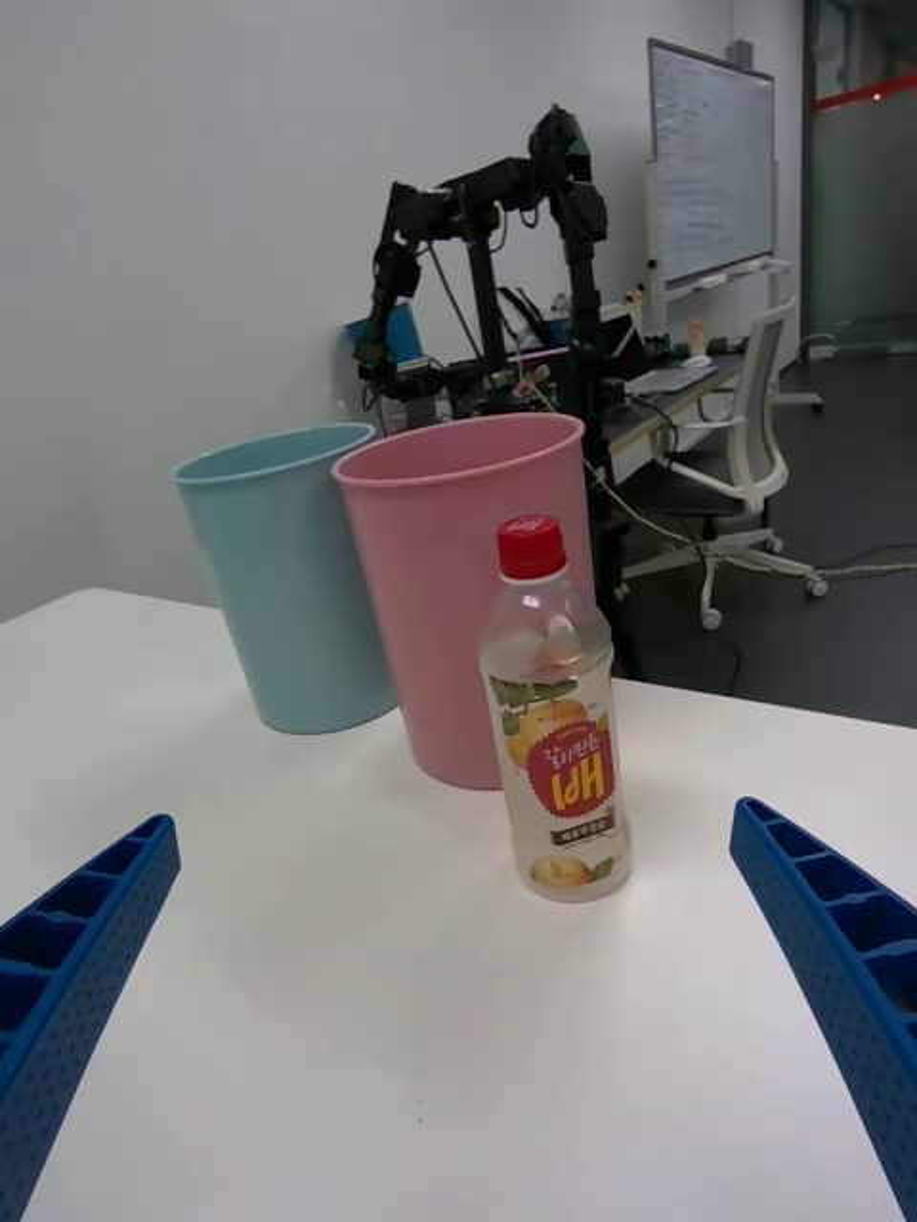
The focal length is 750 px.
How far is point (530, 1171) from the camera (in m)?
0.289
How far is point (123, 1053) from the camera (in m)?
0.370
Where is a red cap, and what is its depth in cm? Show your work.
Position in the image: (524, 548)
Edges: (498, 552), (563, 543)
Span in pixels = sqrt((563 - 498)^2 + (552 - 543)^2) = 66 px
Physical span ≈ 3.0 cm
Depth = focal length * physical span / span in pixels = 750 * 3.0 / 66 = 34.1 cm
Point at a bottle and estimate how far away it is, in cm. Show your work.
Position in the image: (545, 669)
Edges: (491, 714), (610, 703)
Span in pixels = sqrt((610 - 491)^2 + (714 - 703)^2) = 120 px
Physical span ≈ 6.0 cm
Depth = focal length * physical span / span in pixels = 750 * 6.0 / 120 = 37.5 cm
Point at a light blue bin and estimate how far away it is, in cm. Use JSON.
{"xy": [281, 554], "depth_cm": 54.8}
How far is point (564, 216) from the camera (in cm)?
91.2
